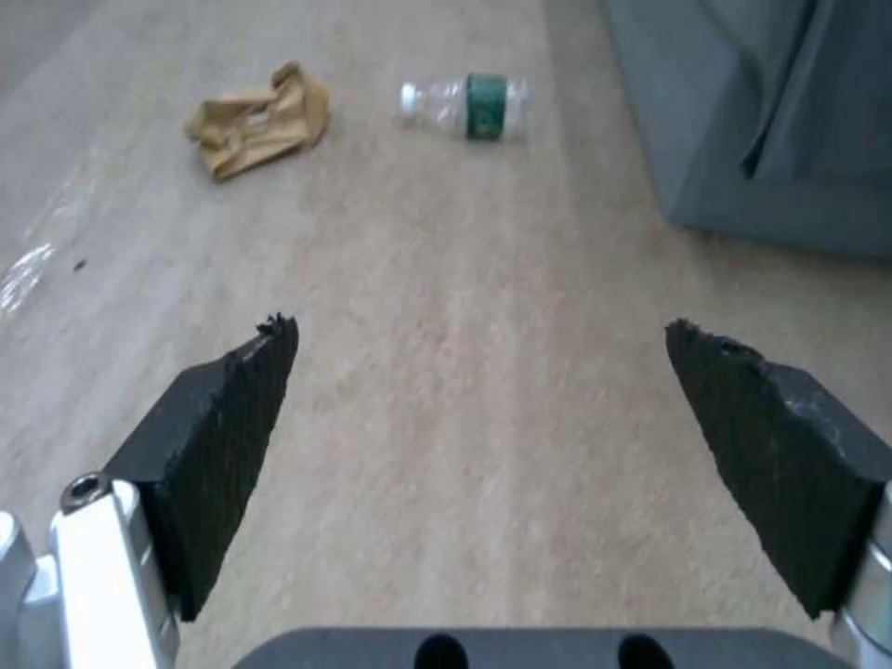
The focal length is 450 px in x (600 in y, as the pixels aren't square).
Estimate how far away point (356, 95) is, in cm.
67.5
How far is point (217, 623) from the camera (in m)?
0.312
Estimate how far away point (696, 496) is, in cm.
39.0
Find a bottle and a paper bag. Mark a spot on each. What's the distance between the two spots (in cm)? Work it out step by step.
Bottle: at (470, 101), depth ≈ 60.4 cm
Paper bag: at (259, 121), depth ≈ 55.3 cm
Gap in the image plane ≈ 26.4 cm
Depth gap = 60.4 - 55.3 = 5.1 cm
Distance = √(gap in the image plane² + depth gap²) = √(26.4² + 5.1²) = 26.9 cm
